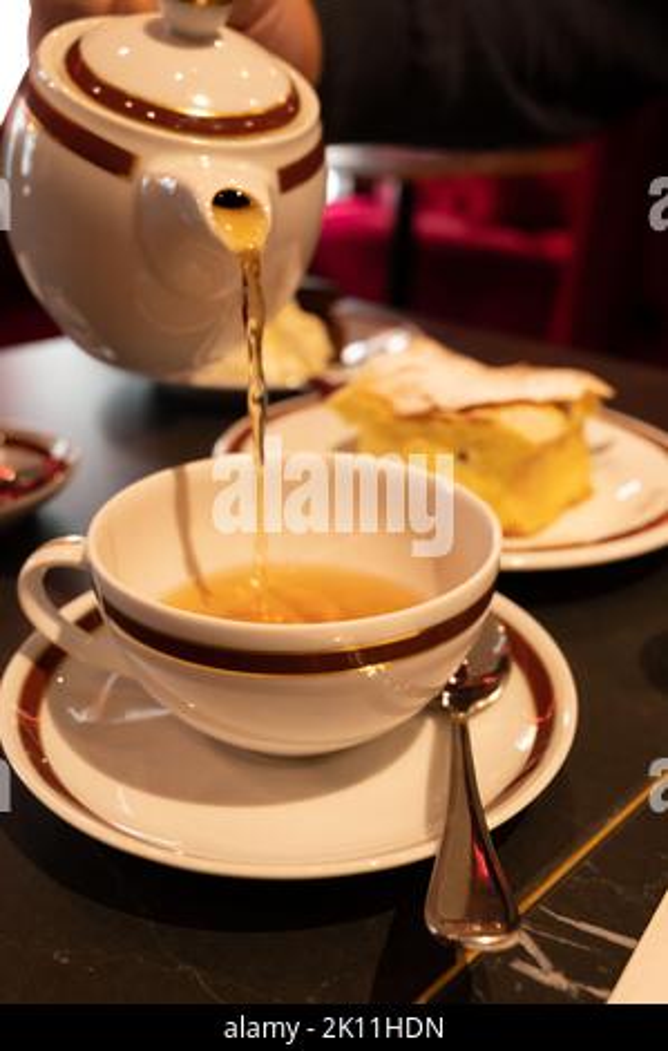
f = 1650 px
Prompt: Estimate the physical length of the pouring stream of tea near (249, 256) from the picture. Measure in inches. Just the number.
Response: 4.8

Prompt: the teapot spout near (202, 222) how wide
Measure in inches. Just the number.
Response: 1.5

Prompt: If I'm looking through this camera, how far away is the slice of cake near (481, 425) (inches)? Just the number.
Response: 24.6

Prompt: Next, the distance between the teapot spout near (202, 222) and the spoon handle near (468, 864). Measure in inches. Just the number.
Response: 7.6

Prompt: Calculate the distance from the slice of cake near (481, 425) to the pouring stream of tea near (249, 256). Measure in inches. Just the number.
Response: 6.8

Prompt: Camera-to-white teacup near (269, 656) range (inches)? Just the number.
Response: 16.1

